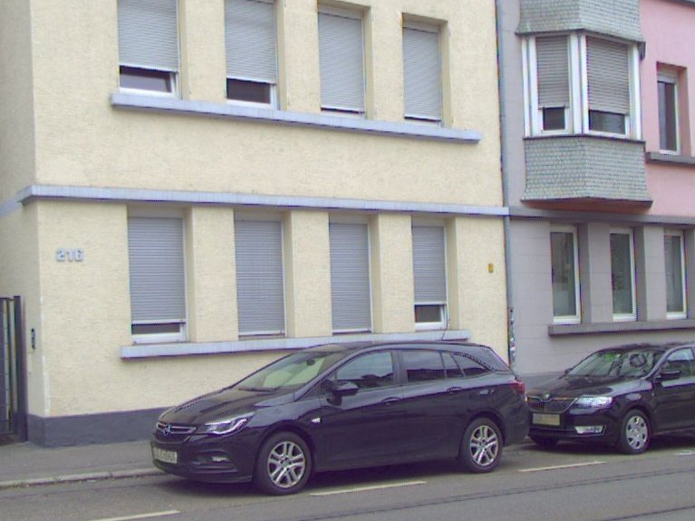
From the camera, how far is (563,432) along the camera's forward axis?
12.2 meters

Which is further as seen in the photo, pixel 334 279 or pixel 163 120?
pixel 334 279

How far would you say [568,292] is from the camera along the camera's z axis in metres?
17.9

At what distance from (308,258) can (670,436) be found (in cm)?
586

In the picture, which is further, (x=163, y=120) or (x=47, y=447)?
(x=163, y=120)

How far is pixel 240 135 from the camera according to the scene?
43.6 feet

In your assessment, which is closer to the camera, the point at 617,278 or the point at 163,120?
the point at 163,120

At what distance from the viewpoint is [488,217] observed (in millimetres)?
16286

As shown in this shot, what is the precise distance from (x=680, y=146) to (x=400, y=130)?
787 centimetres

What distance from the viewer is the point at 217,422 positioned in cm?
859

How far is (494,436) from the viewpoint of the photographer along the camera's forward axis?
416 inches

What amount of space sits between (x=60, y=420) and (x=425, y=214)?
7316 mm

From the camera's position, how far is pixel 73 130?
1166 cm

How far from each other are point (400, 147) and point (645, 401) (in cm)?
554

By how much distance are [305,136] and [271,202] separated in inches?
47.6

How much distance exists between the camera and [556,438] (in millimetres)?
13102

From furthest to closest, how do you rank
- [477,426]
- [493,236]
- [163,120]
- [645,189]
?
[645,189] > [493,236] > [163,120] > [477,426]

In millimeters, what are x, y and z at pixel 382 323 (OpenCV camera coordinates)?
(554, 1005, 14670)

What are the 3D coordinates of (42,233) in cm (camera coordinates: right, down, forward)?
(-398, -35, 1131)

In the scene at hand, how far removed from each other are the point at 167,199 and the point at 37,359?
2827 millimetres

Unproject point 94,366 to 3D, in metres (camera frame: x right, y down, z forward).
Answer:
(-3.40, 1.36, 11.65)

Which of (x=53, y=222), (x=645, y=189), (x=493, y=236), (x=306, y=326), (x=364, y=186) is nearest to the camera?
(x=53, y=222)

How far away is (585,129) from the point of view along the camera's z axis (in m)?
17.0
